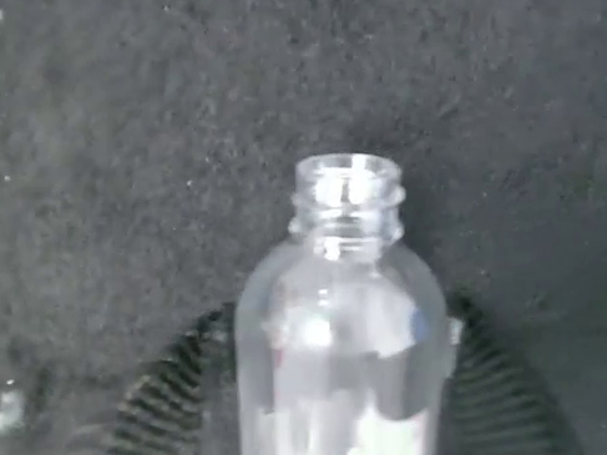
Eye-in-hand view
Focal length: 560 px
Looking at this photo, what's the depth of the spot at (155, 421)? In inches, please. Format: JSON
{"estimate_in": 3.7}
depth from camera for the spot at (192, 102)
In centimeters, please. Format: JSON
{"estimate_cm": 11.4}
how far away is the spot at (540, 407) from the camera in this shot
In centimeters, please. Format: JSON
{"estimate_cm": 9.2}
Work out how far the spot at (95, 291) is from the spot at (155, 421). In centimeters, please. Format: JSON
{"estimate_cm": 4.6}
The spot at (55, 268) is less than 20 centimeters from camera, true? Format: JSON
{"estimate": true}
